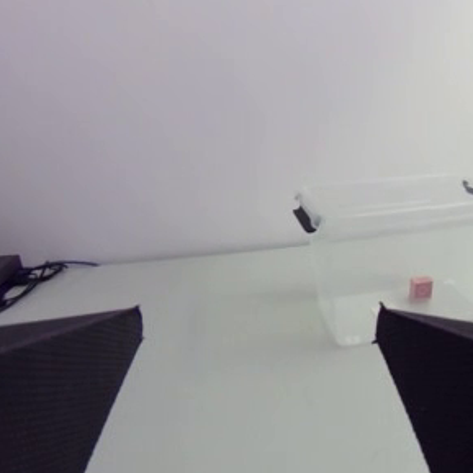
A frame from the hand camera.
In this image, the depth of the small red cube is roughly 42 cm.
